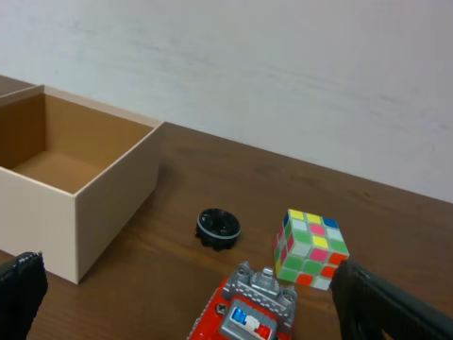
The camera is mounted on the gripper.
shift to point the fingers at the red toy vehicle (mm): right: 43, down: 107
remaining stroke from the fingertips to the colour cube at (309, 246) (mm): 171
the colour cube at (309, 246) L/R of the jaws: right
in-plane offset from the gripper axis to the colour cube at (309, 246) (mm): right: 120, down: 123
